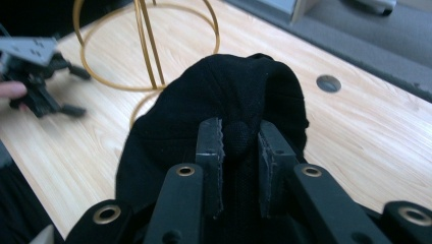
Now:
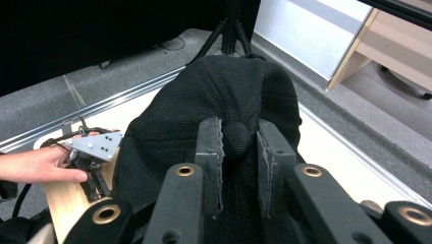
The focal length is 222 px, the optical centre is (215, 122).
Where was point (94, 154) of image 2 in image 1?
[23, 57]
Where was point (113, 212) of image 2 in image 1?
on the gripper
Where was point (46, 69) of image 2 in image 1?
out of view
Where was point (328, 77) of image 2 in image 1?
[290, 11]
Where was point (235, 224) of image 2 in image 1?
moved
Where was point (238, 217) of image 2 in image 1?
moved
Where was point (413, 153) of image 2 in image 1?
[377, 66]
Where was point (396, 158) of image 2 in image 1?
hidden
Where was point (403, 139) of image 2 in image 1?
[368, 56]
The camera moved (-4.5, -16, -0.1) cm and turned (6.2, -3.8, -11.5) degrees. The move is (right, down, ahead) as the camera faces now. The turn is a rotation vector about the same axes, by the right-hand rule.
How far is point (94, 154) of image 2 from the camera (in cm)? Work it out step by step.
Same point in image 1: (23, 57)
Lens distortion: small
With the camera's turn undone = (23, 57) rotated by (-6.2, 3.8, 11.5) degrees = (66, 53)
Shift in y = 53 - 154 = -101 px
Pixels from centre = 53 - 122 = -69 px
Depth = (focal length * move down - pixels from centre * move ahead) / shift = (222 * (-16) - (-69) * (-0.1)) / (-101) = (-3552 - 6.9) / (-101) = -3558.9 / (-101) = 35.2 cm
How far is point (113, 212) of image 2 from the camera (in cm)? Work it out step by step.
Same point in image 1: it moves with the camera, so can't triangulate
Estimated depth ≈ 5.9 cm
